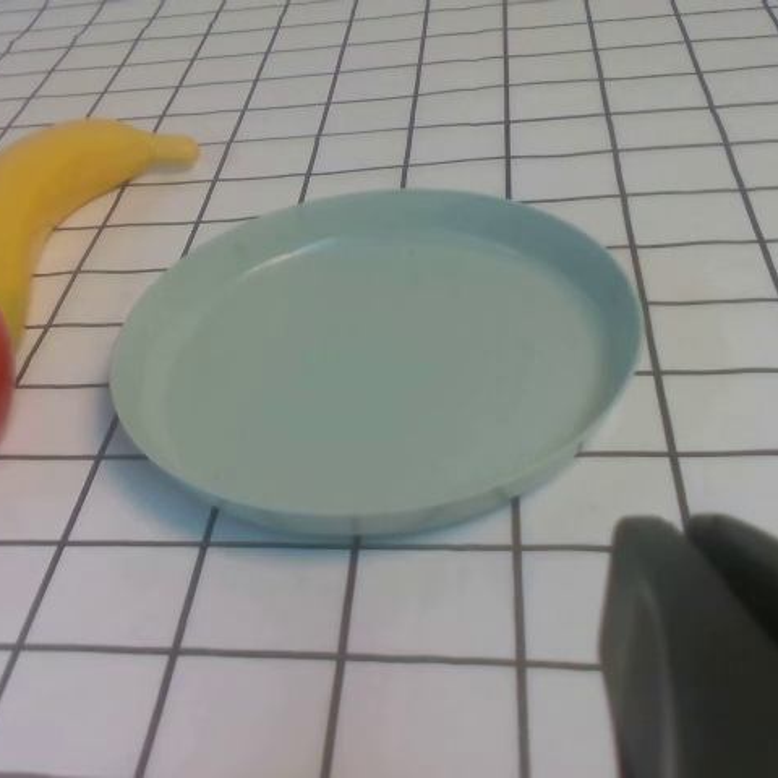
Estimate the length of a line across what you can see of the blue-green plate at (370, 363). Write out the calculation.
Actual size ≈ 18.6 cm
Opposite edges: (114, 395), (640, 330)
Apparent size = √((640 − 114)² + (395 − 330)²) = 530 px
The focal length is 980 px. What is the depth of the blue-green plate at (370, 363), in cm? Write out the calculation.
Distance from the camera = focal length × actual size / apparent size = 980 × 18.6 / 530 = 34.4 cm
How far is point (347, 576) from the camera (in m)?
0.296
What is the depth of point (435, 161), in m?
0.487
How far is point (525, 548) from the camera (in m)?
0.294
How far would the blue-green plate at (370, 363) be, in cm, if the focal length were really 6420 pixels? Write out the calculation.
Distance from the camera = focal length × actual size / apparent size = 6420 × 18.6 / 530 = 225.3 cm
